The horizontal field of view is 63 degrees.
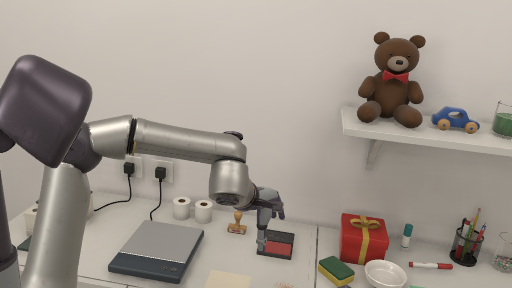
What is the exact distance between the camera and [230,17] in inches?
51.19

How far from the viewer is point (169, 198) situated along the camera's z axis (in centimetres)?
156.0

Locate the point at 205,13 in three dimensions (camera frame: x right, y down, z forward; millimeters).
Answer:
(-159, -411, 1309)

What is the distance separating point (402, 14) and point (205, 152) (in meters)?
0.792

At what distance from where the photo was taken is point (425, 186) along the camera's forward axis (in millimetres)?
1381

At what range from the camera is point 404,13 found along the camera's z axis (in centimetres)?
121.5

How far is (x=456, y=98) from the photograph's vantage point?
1.271m

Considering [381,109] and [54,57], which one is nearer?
[381,109]

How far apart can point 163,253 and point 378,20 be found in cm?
93.4

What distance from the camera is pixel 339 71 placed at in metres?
1.301

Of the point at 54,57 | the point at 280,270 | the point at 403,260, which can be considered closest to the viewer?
the point at 280,270

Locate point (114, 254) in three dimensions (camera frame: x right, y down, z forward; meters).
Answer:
(-0.424, 0.331, 1.246)

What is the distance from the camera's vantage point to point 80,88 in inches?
14.84

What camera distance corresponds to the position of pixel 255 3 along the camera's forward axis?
4.180 feet

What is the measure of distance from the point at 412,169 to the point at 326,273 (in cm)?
45.3

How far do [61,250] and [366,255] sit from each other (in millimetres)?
899

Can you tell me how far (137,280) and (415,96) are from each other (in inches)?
36.23

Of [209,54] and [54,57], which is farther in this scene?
[54,57]

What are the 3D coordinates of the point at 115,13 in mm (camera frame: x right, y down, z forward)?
(-458, -426, 1356)

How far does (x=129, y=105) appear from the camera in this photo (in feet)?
4.783

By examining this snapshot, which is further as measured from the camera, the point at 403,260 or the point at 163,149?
the point at 403,260

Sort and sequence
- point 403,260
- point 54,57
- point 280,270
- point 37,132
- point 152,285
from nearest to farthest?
point 37,132 → point 152,285 → point 280,270 → point 403,260 → point 54,57

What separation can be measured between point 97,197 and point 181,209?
35.7 centimetres
